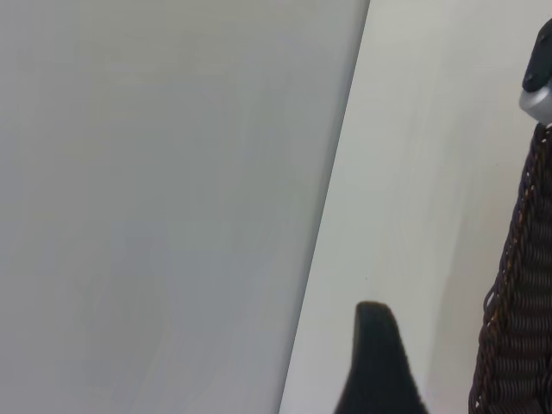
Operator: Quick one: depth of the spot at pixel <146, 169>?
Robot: Depth: 578 mm.
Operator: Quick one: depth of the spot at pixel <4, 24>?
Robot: Depth: 474 mm.
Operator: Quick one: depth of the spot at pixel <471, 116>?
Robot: Depth: 647 mm.
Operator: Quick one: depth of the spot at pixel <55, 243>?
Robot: Depth: 533 mm.
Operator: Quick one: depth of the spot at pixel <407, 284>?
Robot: Depth: 647 mm.
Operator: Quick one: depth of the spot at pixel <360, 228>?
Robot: Depth: 704 mm.
